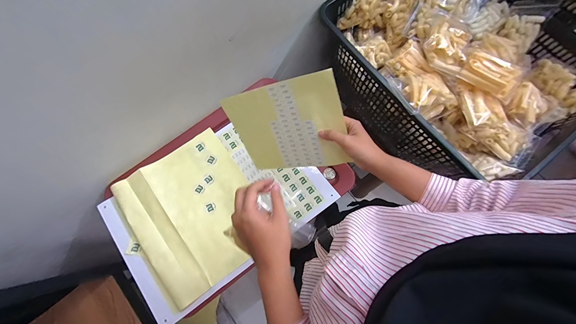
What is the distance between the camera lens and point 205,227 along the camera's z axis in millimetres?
582

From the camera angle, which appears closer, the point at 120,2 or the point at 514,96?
the point at 514,96

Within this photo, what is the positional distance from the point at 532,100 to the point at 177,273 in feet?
2.87

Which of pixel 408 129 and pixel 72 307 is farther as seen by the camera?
pixel 72 307

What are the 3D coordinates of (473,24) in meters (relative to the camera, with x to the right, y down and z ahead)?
(0.451, -0.334, 0.602)

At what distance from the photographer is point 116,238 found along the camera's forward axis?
22.65 inches

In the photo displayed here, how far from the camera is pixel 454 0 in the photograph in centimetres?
60.1

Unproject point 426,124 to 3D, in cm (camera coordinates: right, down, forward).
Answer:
(27.8, -7.5, 49.6)

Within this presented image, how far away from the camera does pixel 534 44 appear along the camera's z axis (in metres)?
0.62

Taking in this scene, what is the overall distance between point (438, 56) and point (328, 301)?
0.55 metres

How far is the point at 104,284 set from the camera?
73.2cm

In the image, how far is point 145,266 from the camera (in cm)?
56.3

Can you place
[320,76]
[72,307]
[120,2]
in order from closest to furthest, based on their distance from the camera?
[320,76] → [72,307] → [120,2]

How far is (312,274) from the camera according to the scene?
0.40 m

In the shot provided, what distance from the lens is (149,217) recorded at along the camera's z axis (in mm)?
582

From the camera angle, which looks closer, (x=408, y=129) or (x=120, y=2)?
(x=408, y=129)

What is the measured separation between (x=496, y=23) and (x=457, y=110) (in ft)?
0.86

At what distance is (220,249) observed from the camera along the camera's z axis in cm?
57.1

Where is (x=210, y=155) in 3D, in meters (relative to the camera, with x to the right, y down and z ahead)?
(-0.197, -0.017, 0.630)

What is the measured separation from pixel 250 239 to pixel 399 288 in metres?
0.18

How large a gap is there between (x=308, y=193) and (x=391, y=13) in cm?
47.9

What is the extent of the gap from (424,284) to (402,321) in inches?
1.22

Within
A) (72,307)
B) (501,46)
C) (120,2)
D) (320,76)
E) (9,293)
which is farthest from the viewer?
(120,2)
